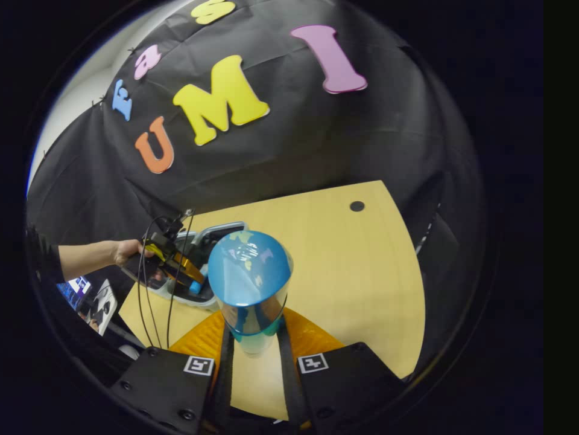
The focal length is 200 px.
Question: Please tell me the depth of the surface at (345, 278) as seen from the camera.
Answer: 39.2 centimeters

Question: Seen from the camera, which is farther off, the surface at (364, 200) or the surface at (169, 338)?
Answer: the surface at (364, 200)

Question: Give me the direct distance from the surface at (364, 200) to the surface at (345, 278).
Answer: 30.9 centimeters

Question: The surface at (202, 345) closer than 20 centimeters to the lens? (yes/no)
Answer: yes

